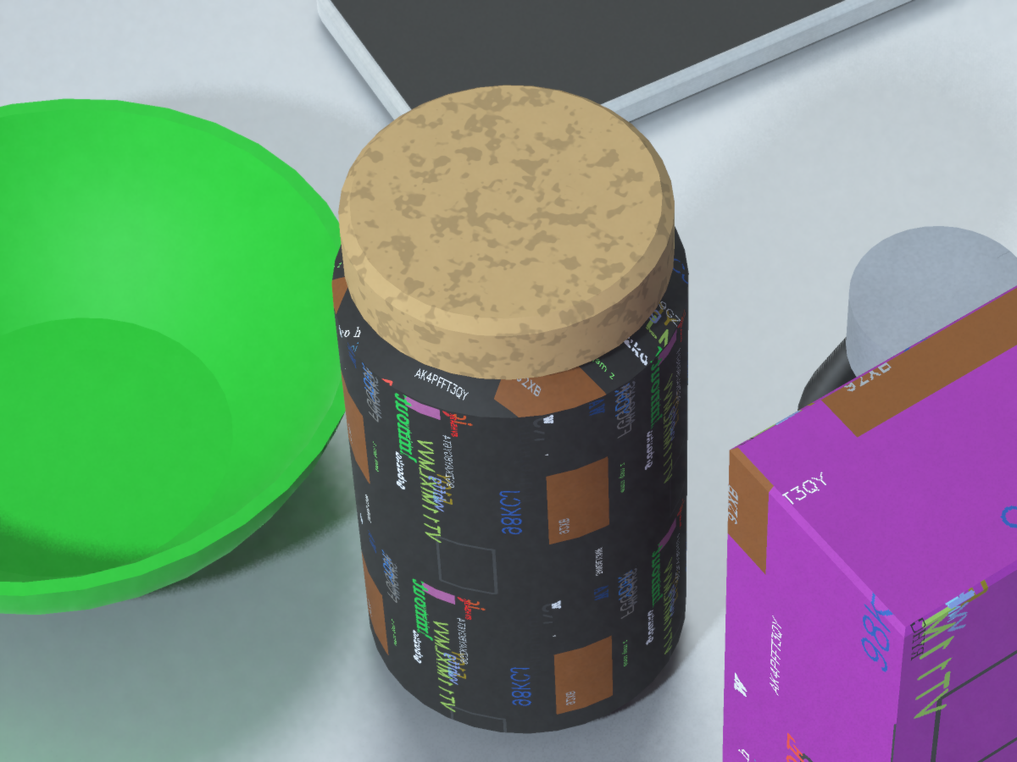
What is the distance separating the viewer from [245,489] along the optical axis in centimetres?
68.1

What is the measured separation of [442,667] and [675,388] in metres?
0.076

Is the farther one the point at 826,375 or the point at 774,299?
the point at 774,299

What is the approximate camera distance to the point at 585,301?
564 millimetres

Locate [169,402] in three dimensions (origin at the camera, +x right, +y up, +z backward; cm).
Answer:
(-6.8, -0.4, -70.3)

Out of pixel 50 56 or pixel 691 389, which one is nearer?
pixel 691 389

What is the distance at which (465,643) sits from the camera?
0.629m

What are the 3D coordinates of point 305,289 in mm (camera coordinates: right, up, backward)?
(-40, 18, -693)

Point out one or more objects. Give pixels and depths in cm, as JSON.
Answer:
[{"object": "jar", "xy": [516, 404], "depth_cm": 57.5}]

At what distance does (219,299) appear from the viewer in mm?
709

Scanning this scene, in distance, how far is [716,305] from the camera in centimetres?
71.9

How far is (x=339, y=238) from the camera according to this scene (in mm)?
683

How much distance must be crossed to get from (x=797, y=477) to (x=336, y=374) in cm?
21.8

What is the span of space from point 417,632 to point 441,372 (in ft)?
0.246

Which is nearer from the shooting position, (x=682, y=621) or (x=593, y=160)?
(x=593, y=160)

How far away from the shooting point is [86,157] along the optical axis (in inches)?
28.02

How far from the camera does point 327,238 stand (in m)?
0.684

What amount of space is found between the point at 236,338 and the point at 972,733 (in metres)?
0.259
